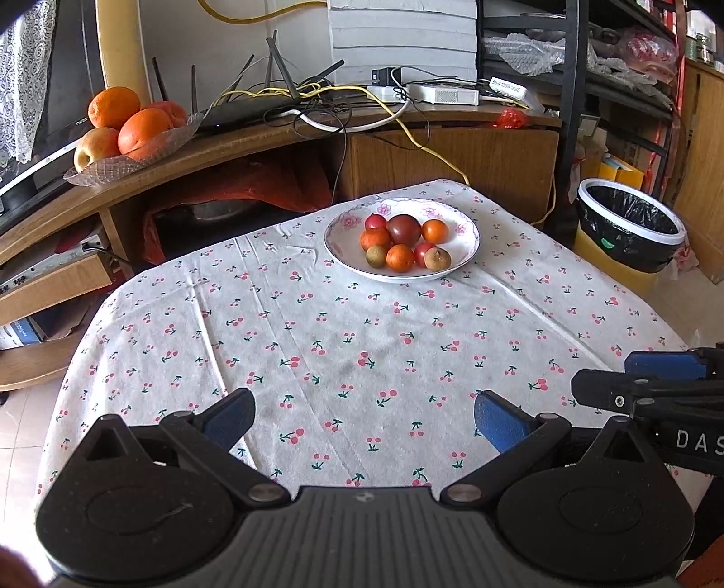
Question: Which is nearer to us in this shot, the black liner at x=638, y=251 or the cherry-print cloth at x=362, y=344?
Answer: The cherry-print cloth

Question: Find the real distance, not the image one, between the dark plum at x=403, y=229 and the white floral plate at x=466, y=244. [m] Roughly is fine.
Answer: Approximately 0.07 meters

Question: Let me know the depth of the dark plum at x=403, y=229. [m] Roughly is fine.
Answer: Approximately 0.36 meters

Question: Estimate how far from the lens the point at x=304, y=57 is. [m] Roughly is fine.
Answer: Approximately 0.60 meters

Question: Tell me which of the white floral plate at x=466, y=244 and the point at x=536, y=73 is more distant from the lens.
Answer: The point at x=536, y=73

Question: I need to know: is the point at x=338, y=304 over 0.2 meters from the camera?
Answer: Yes

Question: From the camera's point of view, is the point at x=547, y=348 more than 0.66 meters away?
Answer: No

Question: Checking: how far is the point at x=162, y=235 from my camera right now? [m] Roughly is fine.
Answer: Approximately 0.46 meters

